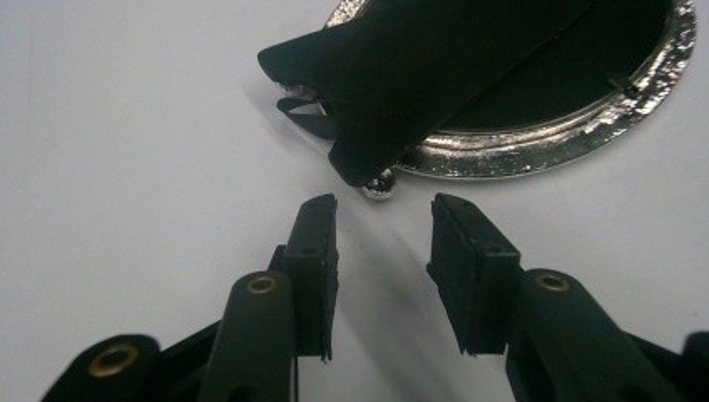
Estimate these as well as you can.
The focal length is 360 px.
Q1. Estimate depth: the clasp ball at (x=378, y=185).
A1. About 12.1 cm

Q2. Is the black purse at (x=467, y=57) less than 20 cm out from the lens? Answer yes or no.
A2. Yes

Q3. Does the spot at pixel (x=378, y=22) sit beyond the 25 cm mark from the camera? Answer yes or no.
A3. No

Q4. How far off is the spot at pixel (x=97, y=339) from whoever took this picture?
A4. About 10.9 cm

